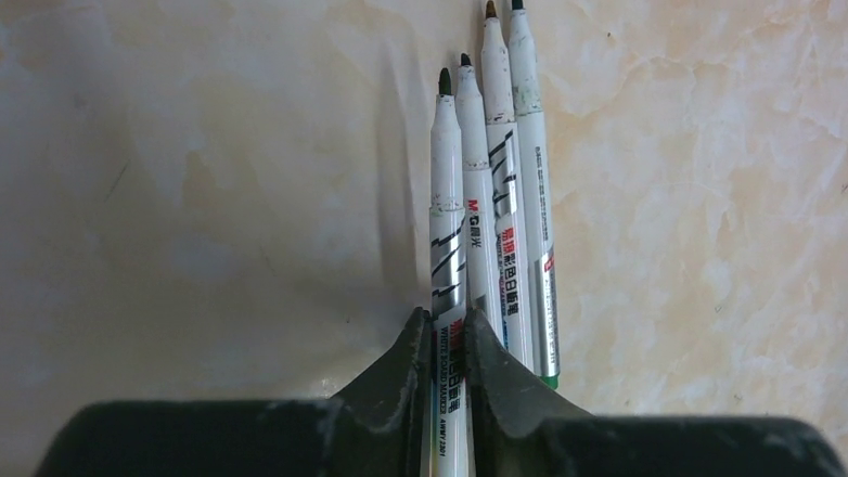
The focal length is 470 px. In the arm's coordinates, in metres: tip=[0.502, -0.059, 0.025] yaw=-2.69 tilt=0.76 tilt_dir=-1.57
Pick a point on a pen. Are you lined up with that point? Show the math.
Pen: at (524, 60)
Where the gripper would land if lowered vertically: (450, 321)
Offset right in the image ~ 0.022 m
Offset up in the image ~ 0.079 m
Image right, in the arm's axes = (cos(yaw), sin(yaw)) = (cos(-2.69), sin(-2.69)) = (-0.900, -0.436)
Image up, in the arm's axes = (-sin(yaw), cos(yaw)) = (0.436, -0.900)
Move = offset right * image right + offset up * image up = 0.022 * (-0.900, -0.436) + 0.079 * (0.436, -0.900) = (0.015, -0.081) m
New position = tip + move = (0.502, -0.059) + (0.015, -0.081) = (0.517, -0.140) m
Length of the move = sqrt(0.015**2 + (-0.081)**2) = 0.082 m
Lined up (within 0.02 m)? 0.082 >= 0.02, so no
